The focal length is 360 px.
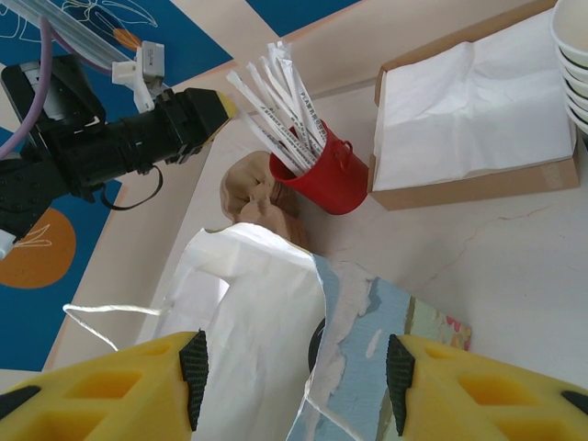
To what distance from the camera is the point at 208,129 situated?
402 millimetres

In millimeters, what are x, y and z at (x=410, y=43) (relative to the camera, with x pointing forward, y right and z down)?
(529, 174, -261)

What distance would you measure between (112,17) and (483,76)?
0.645 metres

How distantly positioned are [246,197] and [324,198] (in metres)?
0.153

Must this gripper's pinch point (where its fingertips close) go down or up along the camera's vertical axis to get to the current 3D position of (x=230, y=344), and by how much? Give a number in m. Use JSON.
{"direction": "down", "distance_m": 0.074}

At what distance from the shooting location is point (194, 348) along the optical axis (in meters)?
0.084

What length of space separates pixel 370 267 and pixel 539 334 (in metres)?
0.192

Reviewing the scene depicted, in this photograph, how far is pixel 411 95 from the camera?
47.6 cm

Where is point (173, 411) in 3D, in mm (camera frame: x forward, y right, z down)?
(72, -24, 38)

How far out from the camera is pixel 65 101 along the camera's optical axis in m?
0.329

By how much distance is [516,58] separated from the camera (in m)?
0.396

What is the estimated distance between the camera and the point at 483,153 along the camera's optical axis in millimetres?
375

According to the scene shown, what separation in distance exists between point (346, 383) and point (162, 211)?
0.789 meters

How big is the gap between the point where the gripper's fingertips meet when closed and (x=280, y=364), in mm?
264

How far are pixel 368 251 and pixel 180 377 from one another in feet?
1.385

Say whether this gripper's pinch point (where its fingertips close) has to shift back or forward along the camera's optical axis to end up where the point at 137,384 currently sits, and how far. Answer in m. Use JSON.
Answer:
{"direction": "back", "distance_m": 0.028}

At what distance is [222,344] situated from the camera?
0.307 m

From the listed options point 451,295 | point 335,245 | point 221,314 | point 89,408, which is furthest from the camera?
point 335,245

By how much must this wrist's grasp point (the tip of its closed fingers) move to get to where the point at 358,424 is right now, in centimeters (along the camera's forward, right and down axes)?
(10.0, 3.5, 7.7)

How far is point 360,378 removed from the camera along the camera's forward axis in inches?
7.66

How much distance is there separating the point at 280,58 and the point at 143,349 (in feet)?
1.316

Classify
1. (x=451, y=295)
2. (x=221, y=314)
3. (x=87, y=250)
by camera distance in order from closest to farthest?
(x=221, y=314) → (x=451, y=295) → (x=87, y=250)

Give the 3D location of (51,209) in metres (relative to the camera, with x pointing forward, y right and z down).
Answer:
(0.712, -0.478, -0.023)

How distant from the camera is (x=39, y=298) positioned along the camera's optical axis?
69.9cm

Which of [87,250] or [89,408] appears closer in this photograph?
[89,408]

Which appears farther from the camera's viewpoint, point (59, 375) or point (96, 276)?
point (96, 276)
